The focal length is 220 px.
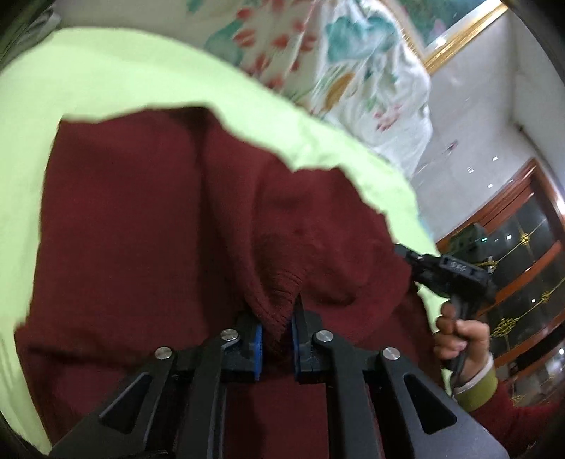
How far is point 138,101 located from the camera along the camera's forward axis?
15.9 cm

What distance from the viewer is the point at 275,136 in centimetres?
30.4

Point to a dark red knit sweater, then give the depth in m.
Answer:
[141, 226], 0.116 m

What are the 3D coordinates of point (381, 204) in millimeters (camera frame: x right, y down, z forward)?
(240, -76, 465)

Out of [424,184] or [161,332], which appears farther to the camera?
[424,184]

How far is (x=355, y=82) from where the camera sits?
0.425m

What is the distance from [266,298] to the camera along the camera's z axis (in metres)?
0.104

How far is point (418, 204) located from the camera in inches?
65.11

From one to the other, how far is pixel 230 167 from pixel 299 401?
191 mm

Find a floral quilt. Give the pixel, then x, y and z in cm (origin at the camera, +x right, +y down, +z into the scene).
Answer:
(353, 64), at (18.2, -41.7, 37.8)

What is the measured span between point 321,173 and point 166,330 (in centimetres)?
27.2

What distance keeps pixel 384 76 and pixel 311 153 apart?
15.75 inches

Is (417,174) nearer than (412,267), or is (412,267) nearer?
(412,267)

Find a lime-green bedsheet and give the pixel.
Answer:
(106, 85)

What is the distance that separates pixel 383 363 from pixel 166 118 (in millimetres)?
240

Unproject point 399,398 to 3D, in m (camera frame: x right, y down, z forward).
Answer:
(0.036, 0.047, 0.044)

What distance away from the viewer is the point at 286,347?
3.67 inches

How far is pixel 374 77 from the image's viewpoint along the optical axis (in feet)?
1.406

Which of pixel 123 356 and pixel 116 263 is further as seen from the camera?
pixel 116 263

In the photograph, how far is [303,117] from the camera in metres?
0.413
